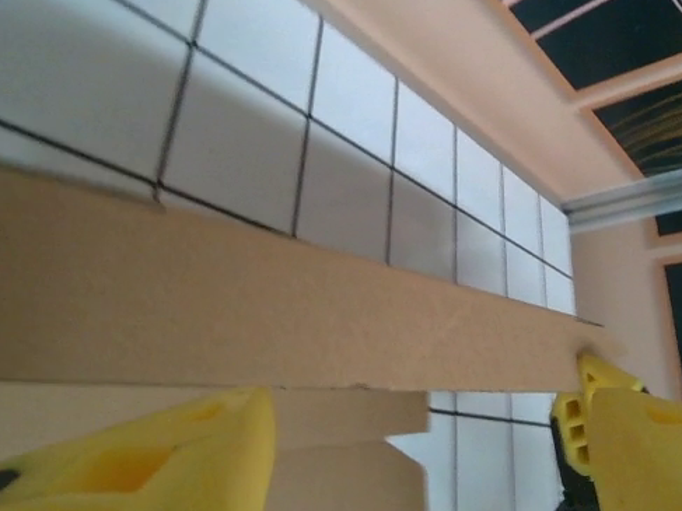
the cardboard seen at (107, 289) sideways correction: 0.07 metres left
end effector approach distance the cardboard seen at (107, 289): 0.04 metres
